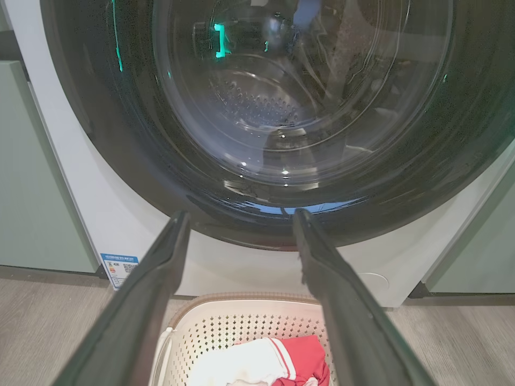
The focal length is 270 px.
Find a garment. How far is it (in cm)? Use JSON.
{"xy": [280, 362], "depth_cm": 40.5}
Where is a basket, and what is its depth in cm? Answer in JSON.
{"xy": [225, 319], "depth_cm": 43.9}
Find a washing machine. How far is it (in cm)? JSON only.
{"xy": [237, 110], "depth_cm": 33.4}
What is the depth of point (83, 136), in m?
0.34
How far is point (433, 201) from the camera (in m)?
0.32
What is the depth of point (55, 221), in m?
0.43
